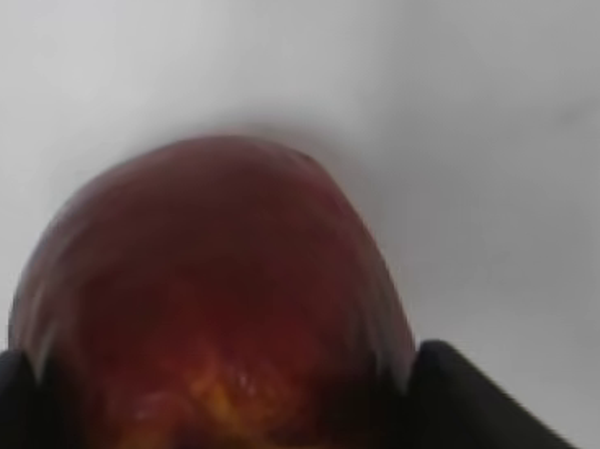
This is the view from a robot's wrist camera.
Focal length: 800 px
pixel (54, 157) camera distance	6.1in
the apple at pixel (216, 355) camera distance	3.8in
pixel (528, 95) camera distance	6.2in
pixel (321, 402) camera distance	4.0in
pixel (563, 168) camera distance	6.5in
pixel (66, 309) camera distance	4.2in
